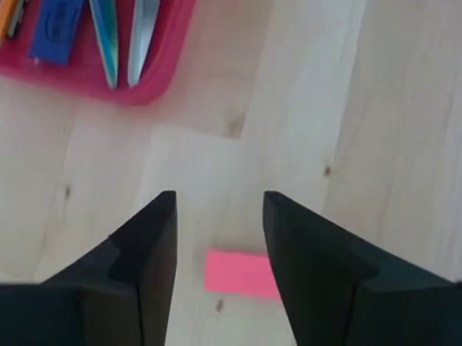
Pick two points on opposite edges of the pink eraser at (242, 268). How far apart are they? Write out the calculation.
True size ~ 2.0 cm
Opposite edges: (240, 295), (244, 252)
Size in the image = sqrt((244 - 240)**2 + (295 - 252)**2) = 43 px
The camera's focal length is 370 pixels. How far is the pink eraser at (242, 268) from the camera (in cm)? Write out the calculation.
Distance = focal length * true size / size in the image = 370 * 2.0 / 43 = 17.2 cm
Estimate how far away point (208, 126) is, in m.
0.193
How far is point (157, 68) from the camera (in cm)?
19.4
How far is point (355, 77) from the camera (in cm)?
18.2
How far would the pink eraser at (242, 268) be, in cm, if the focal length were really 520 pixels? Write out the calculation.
Distance = focal length * true size / size in the image = 520 * 2.0 / 43 = 24.2 cm
